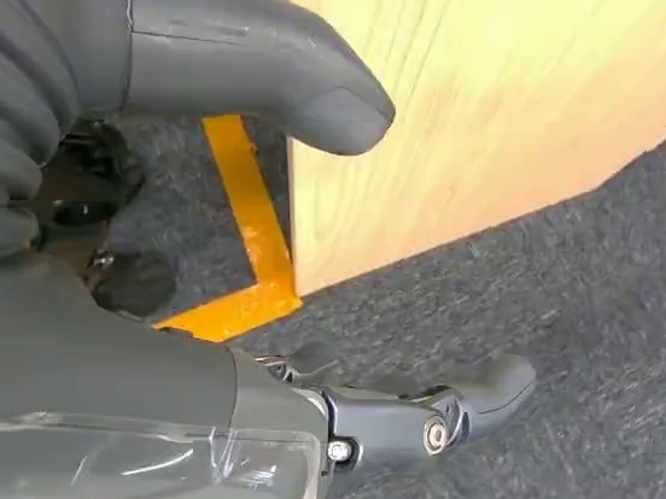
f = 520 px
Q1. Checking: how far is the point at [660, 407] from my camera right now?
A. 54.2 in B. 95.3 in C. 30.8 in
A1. C. 30.8 in

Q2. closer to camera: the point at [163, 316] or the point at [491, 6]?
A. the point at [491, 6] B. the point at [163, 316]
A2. A. the point at [491, 6]

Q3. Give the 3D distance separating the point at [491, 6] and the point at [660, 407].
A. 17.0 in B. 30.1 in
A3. B. 30.1 in

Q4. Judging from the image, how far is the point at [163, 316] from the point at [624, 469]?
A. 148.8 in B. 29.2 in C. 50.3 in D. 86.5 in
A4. B. 29.2 in

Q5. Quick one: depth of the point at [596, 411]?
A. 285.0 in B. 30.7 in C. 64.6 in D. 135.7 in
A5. B. 30.7 in

